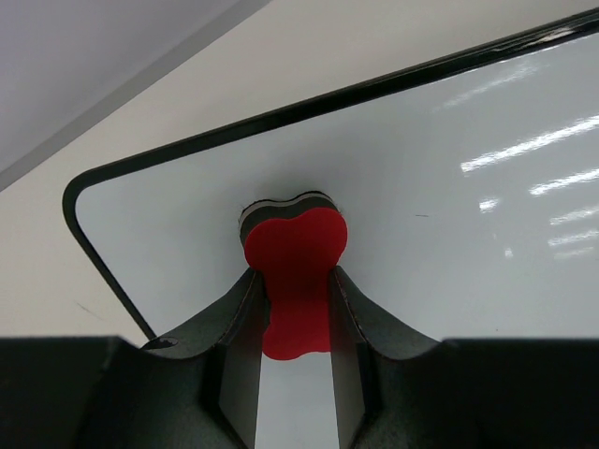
Does pixel (202, 50) fall at a range of less than 20 centimeters from the camera? Answer yes or no. -> no
Figure out whether the red eraser at (295, 244) or pixel (213, 355) is nearer the camera. -> pixel (213, 355)
Tell me: pixel (282, 317) or pixel (21, 225), which is nearer the camera? -> pixel (282, 317)
Kindly provide the distance between pixel (154, 50) and the red eraser at (295, 244). Round it. -> 33 centimeters
How far from pixel (21, 225) is pixel (518, 391)? Round it. -> 53 centimeters
Tell me the distance from the viewpoint to pixel (518, 391). Round it. -> 3 centimeters
